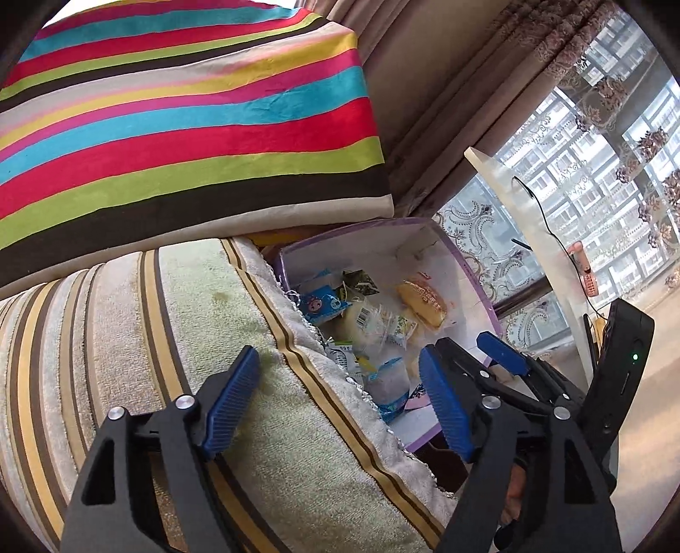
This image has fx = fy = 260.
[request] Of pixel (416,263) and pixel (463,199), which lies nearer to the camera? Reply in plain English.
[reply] Should be pixel (416,263).
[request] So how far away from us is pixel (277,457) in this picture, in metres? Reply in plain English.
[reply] About 0.091 m from the camera.
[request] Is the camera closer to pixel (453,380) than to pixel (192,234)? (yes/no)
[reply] yes
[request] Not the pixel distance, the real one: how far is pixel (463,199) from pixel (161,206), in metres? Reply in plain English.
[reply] Roughly 1.166 m in a straight line.
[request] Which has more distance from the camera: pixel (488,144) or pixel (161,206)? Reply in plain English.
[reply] My answer is pixel (488,144).
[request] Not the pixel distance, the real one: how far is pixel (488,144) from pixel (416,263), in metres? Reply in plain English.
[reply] Roughly 0.517 m.
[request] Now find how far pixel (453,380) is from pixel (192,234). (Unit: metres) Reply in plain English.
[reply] The distance is about 0.207 m.
